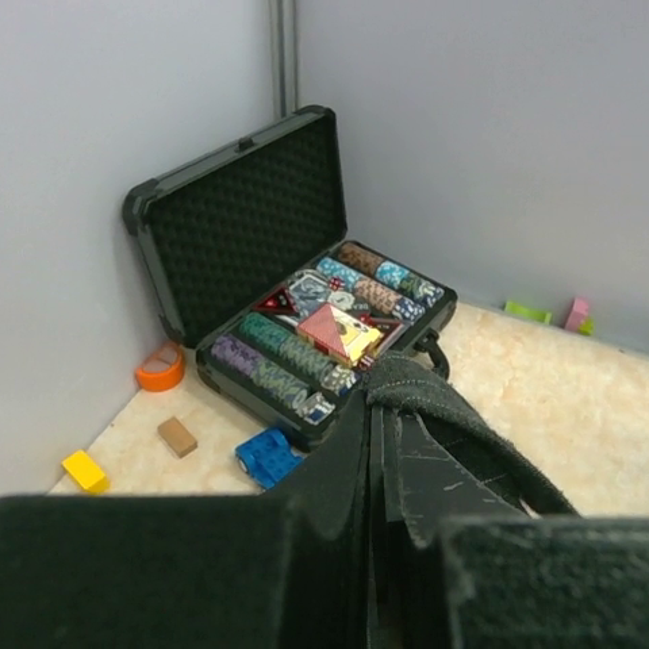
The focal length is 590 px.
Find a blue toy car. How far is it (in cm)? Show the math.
Pixel: (265, 459)
Edge pixels: (247, 472), (287, 442)
Size in the image = sqrt((287 - 247)^2 + (472 - 442)^2) = 50 px
Real size ≈ 5.6 cm
Depth = focal length * real size / size in the image = 590 * 5.6 / 50 = 66.1 cm
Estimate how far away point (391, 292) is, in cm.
84.2
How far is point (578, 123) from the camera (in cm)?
75.7
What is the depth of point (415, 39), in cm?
76.2
